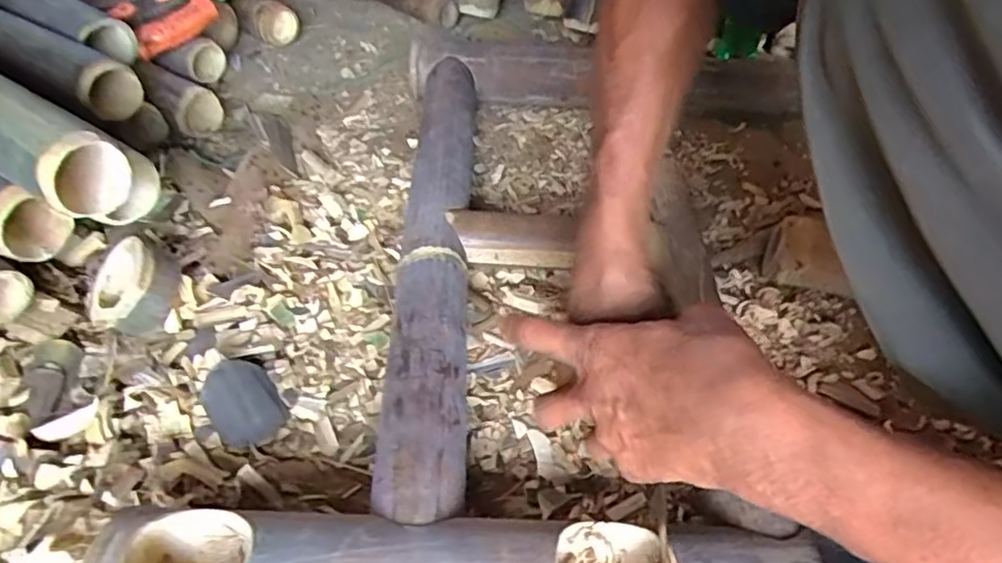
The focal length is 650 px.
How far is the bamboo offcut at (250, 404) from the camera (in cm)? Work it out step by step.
Edge pixels: (220, 361), (262, 442)
True span ≈ 6.8 cm
Span in pixels = sqrt((262 - 220)^2 + (442 - 361)^2) = 91 px
Depth = focal length * true span / span in pixels = 650 * 6.8 / 91 = 48.6 cm
